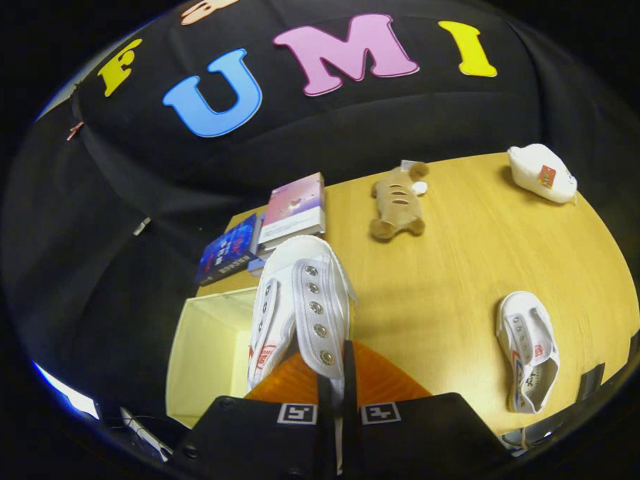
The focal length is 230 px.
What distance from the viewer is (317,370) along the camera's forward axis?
94 millimetres

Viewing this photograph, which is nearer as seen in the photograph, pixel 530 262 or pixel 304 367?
pixel 304 367

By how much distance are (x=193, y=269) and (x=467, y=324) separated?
1119 mm

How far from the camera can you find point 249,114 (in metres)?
0.60

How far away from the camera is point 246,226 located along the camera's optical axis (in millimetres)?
656

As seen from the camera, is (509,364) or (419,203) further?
(419,203)

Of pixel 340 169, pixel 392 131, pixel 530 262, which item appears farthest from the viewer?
pixel 340 169

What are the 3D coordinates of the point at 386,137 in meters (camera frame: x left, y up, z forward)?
(-0.201, 0.371, 0.643)

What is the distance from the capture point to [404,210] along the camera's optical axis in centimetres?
45.8

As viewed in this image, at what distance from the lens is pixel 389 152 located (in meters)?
0.69

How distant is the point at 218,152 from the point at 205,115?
173 mm

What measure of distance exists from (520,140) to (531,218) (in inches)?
20.01

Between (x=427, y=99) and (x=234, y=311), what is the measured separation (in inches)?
31.63

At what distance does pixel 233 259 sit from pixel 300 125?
488 millimetres

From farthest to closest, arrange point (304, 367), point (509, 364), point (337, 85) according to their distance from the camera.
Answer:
point (337, 85)
point (509, 364)
point (304, 367)

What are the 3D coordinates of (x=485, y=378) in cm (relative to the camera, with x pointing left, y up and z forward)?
(-24.0, -23.5, 21.4)

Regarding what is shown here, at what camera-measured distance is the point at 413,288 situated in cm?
38.8

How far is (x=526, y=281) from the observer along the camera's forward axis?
0.911 feet

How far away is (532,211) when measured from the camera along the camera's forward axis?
35.3 centimetres

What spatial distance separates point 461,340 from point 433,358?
5.5 cm

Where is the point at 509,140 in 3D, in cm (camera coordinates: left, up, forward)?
(-67.1, 43.1, 55.0)

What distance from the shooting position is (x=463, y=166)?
549 millimetres

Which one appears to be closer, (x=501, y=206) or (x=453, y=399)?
(x=453, y=399)
